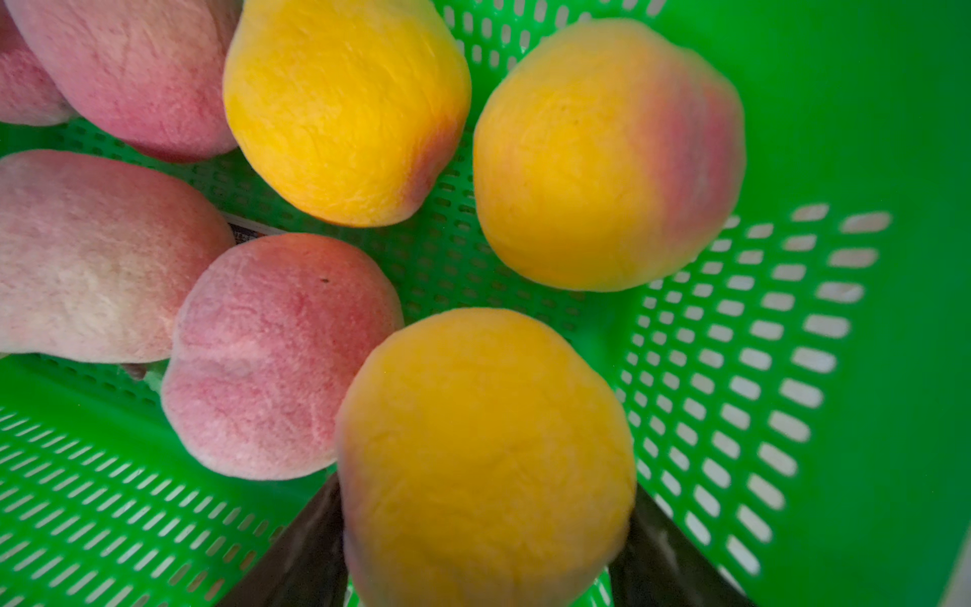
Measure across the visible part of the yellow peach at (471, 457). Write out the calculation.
Real size ≈ 6.5 cm
Endpoints: (339, 457), (633, 457)
Apparent size = 633 − 339 = 294 px
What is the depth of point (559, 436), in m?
0.07
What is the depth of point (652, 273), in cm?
10.4
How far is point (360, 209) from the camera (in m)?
0.12
